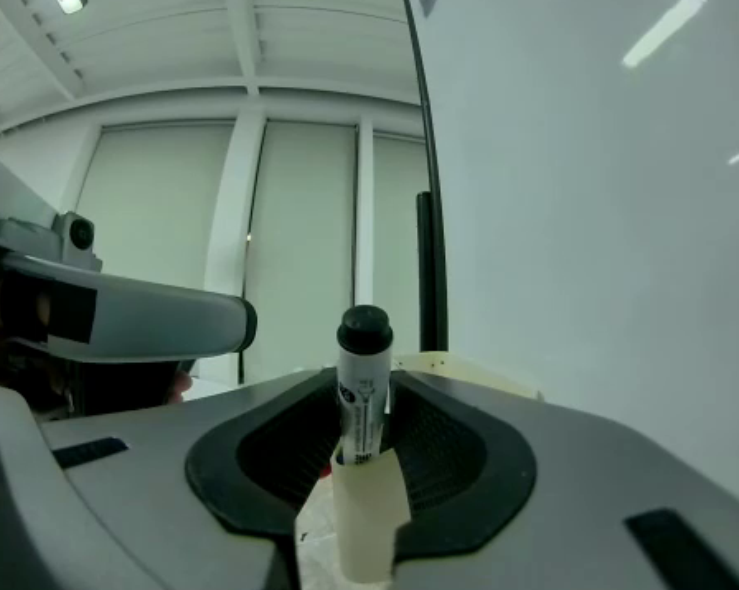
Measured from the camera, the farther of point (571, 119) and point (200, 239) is point (200, 239).
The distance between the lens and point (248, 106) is 1.48 m.
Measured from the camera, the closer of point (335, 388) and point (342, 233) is point (335, 388).
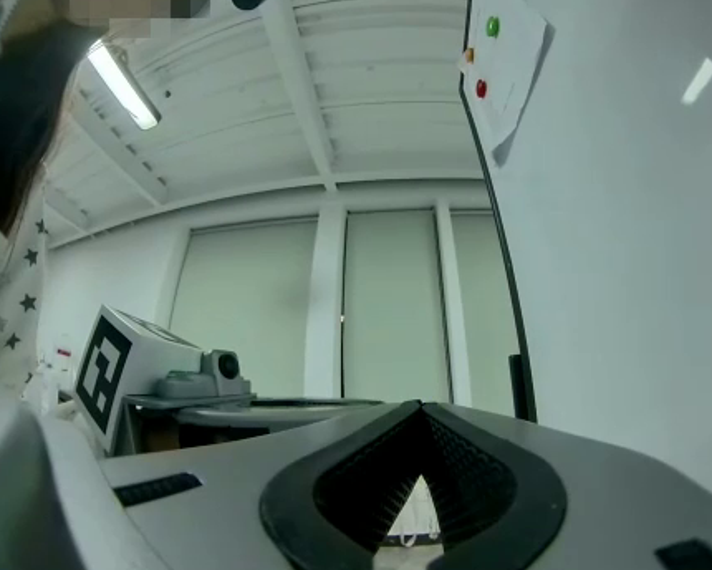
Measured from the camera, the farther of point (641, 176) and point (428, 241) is point (428, 241).
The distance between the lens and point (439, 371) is 1.75 m.
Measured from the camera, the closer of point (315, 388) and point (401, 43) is point (401, 43).
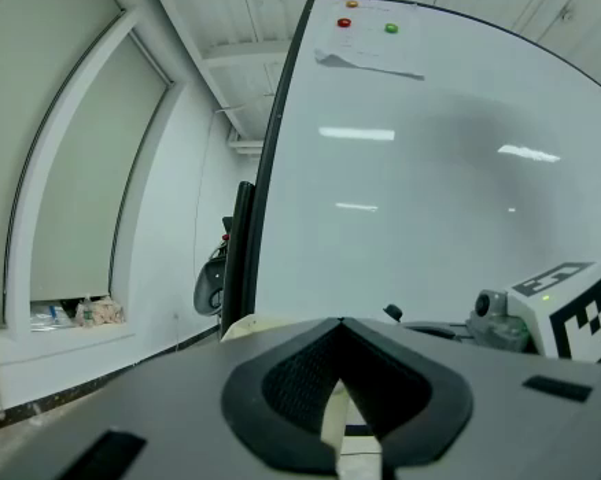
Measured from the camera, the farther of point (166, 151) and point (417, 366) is point (166, 151).
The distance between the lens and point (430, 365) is 0.06 m.
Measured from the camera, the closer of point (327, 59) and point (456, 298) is point (456, 298).
